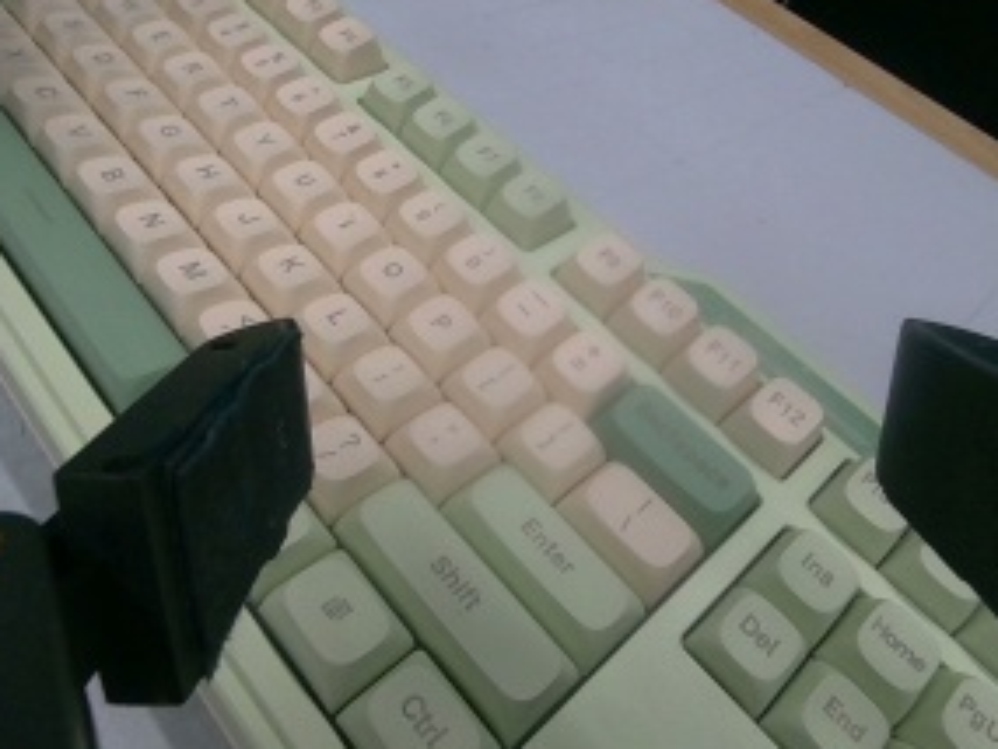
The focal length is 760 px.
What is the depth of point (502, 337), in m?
0.177
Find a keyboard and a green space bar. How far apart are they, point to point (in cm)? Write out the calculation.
Keyboard: pixel (604, 568), depth ≈ 14.5 cm
Green space bar: pixel (110, 327), depth ≈ 15.6 cm
Offset in the image plane ≈ 11.1 cm
Depth offset = 15.6 - 14.5 = 1.1 cm
Total distance = √(offset in the image plane² + depth offset²) = √(11.1² + 1.1²) = 11.2 cm
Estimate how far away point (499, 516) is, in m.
0.147
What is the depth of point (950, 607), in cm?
15.4
